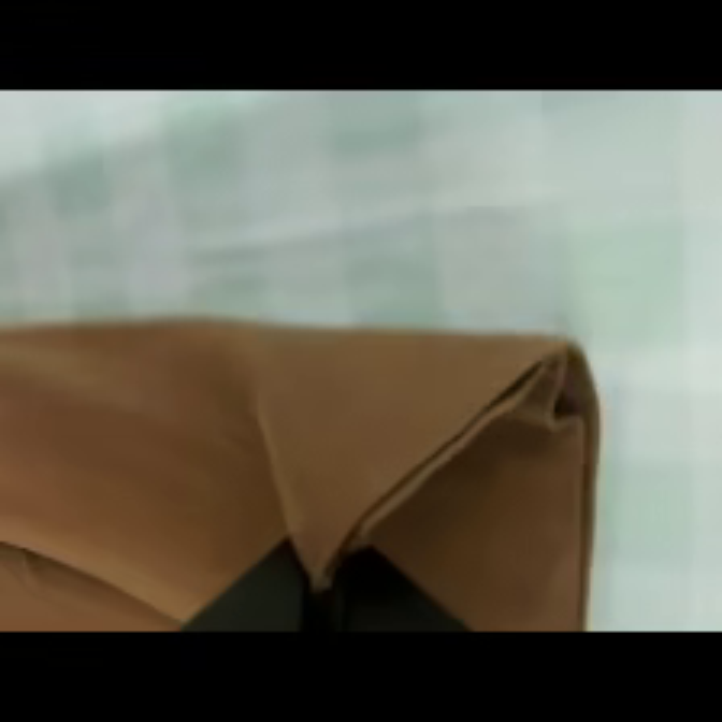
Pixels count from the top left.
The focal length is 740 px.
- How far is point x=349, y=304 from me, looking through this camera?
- 28 cm.
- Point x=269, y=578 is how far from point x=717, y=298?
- 16 cm.
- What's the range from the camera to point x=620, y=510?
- 25 cm.
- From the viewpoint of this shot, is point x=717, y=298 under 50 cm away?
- Yes.
